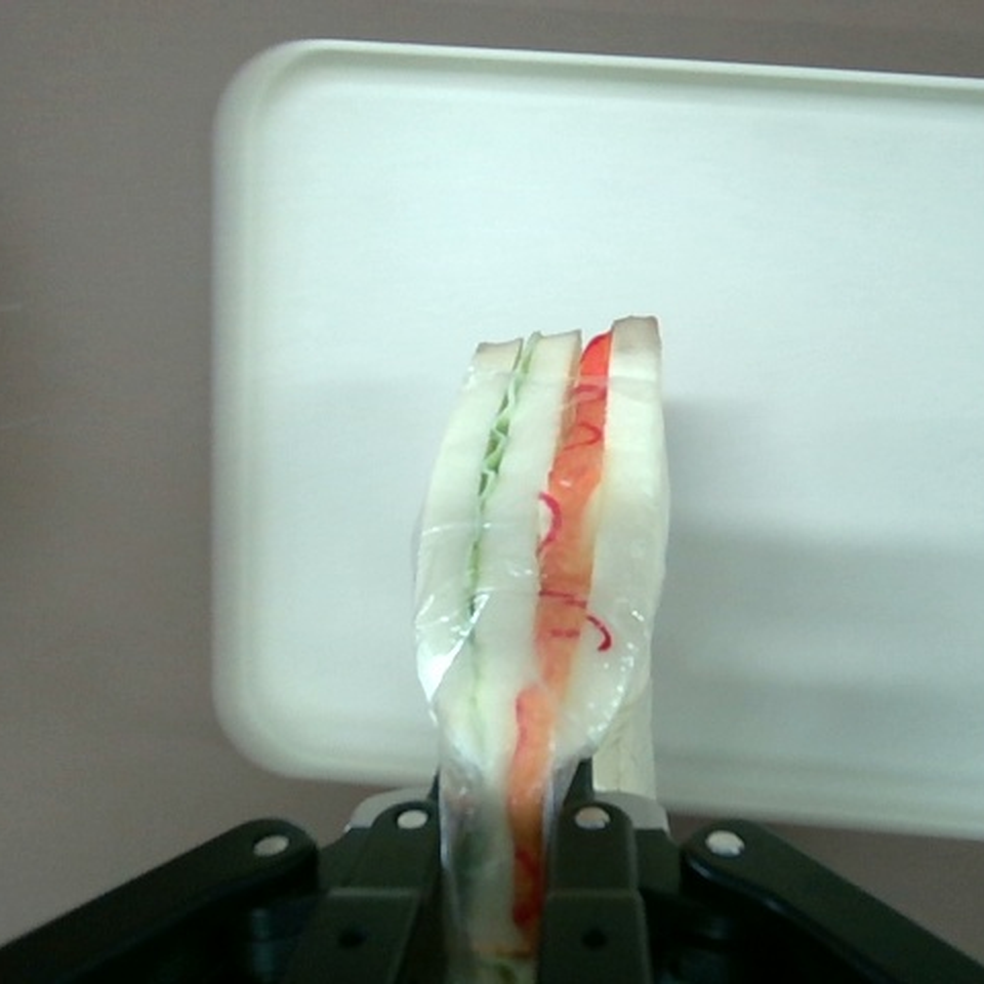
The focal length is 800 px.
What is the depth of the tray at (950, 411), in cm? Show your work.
True span ≈ 27.3 cm
Edge pixels: (702, 809), (747, 67)
Span in the image = √((747 - 702)² + (809 - 67)²) = 743 px
Distance = focal length × true span / span in the image = 800 × 27.3 / 743 = 29.4 cm
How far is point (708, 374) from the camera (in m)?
0.287
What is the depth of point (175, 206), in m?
0.291
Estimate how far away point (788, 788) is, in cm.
30.8
